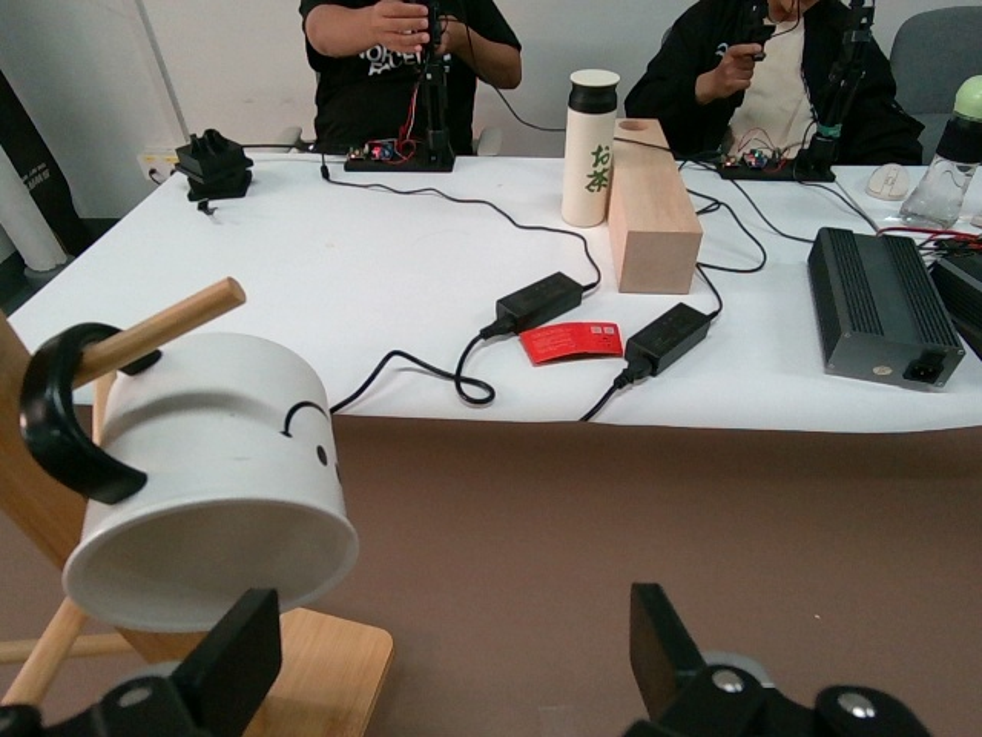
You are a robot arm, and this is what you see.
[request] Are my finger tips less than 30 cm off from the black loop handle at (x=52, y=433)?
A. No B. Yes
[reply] B
